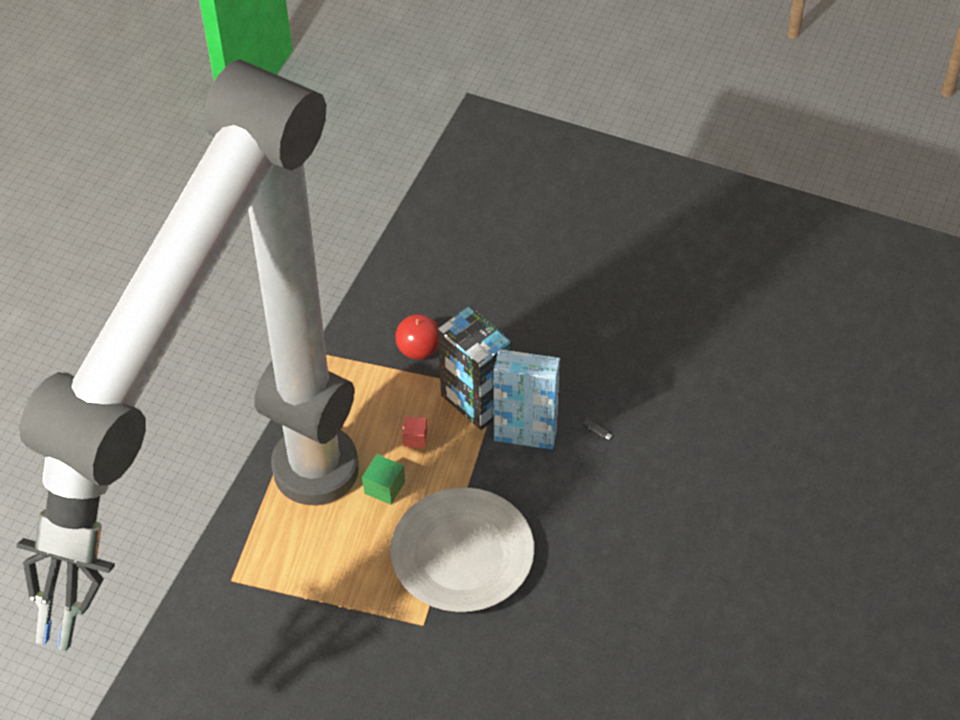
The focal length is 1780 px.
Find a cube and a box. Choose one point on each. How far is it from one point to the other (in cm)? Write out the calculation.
Cube: pixel (383, 479), depth ≈ 254.3 cm
Box: pixel (470, 364), depth ≈ 253.7 cm
Offset across the image ≈ 20.6 cm
Depth offset = 254.3 - 253.7 = 0.6 cm
Total distance = sqrt(offset across the image^2 + depth offset^2) = sqrt(20.6^2 + 0.6^2) = 20.6 cm
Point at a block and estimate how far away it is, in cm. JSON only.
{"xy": [415, 432], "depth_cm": 260.6}
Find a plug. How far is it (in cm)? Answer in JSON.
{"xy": [596, 429], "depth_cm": 263.9}
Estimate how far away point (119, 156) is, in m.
3.92
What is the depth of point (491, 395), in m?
2.60
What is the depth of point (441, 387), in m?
2.67
